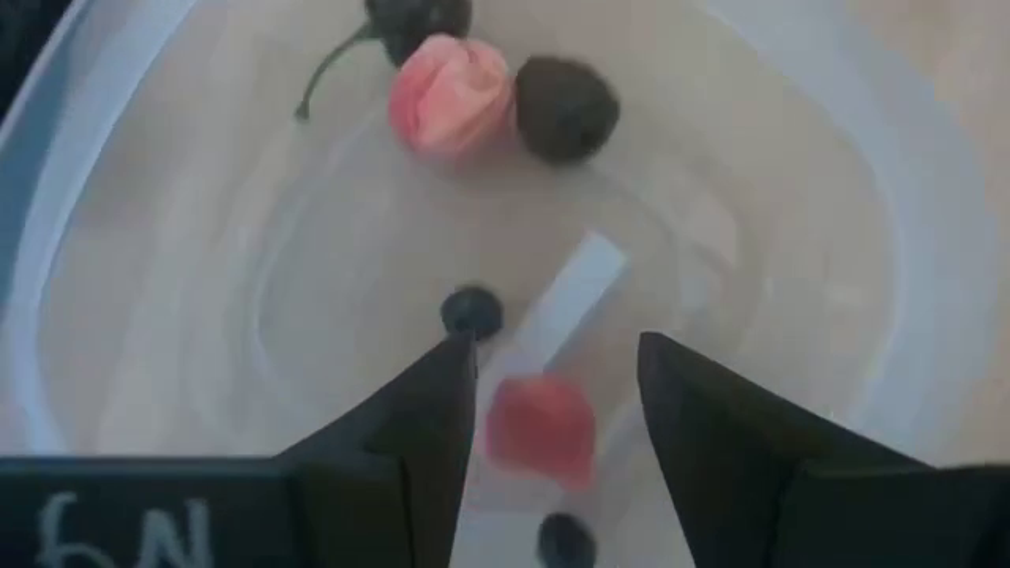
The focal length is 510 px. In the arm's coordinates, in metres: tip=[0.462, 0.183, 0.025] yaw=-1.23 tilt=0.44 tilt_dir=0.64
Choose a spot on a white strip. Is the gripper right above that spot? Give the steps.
White strip: pixel (562, 300)
Where the gripper would land: (557, 359)
Gap right in the image: about 0.002 m
Gap up in the image: about 0.016 m
Image right, in the arm's axes = (cos(yaw), sin(yaw)) = (cos(-1.23), sin(-1.23)) = (0.334, -0.942)
Image up, in the arm's axes = (-sin(yaw), cos(yaw)) = (0.942, 0.334)
Move = gap right * image right + gap up * image up = 0.002 * (0.334, -0.942) + 0.016 * (0.942, 0.334) = (0.016, 0.003) m
Target = tip + move = (0.462, 0.183) + (0.016, 0.003) = (0.478, 0.186) m
Distance to move = sqrt(0.016^2 + 0.003^2) = 0.016 m
Lined up (within 0.02 m)? 0.016 < 0.02, so yes
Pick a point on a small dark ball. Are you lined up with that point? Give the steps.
Small dark ball: pixel (471, 310)
Where the gripper would land: (557, 359)
Gap right in the image: about -0.023 m
Gap up in the image: about 0.013 m
Image right, in the arm's axes = (cos(yaw), sin(yaw)) = (cos(-1.23), sin(-1.23)) = (0.334, -0.942)
Image up, in the arm's axes = (-sin(yaw), cos(yaw)) = (0.942, 0.334)
Move = gap right * image right + gap up * image up = -0.023 * (0.334, -0.942) + 0.013 * (0.942, 0.334) = (0.005, 0.026) m
Target = tip + move = (0.462, 0.183) + (0.005, 0.026) = (0.467, 0.209) m
Distance to move = sqrt(0.005^2 + 0.026^2) = 0.026 m
Lined up (within 0.02 m)? 0.026 >= 0.02, so no
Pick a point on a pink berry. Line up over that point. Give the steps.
Pink berry: pixel (453, 95)
Where the gripper would land: (557, 359)
Gap right in the image: about -0.022 m
Gap up in the image: about 0.061 m
Image right, in the arm's axes = (cos(yaw), sin(yaw)) = (cos(-1.23), sin(-1.23)) = (0.334, -0.942)
Image up, in the arm's axes = (-sin(yaw), cos(yaw)) = (0.942, 0.334)
Move = gap right * image right + gap up * image up = -0.022 * (0.334, -0.942) + 0.061 * (0.942, 0.334) = (0.050, 0.041) m
Target = tip + move = (0.462, 0.183) + (0.050, 0.041) = (0.512, 0.224) m
Distance to move = sqrt(0.050^2 + 0.041^2) = 0.065 m
Already lined up (within 0.02 m)? 0.065 >= 0.02, so no
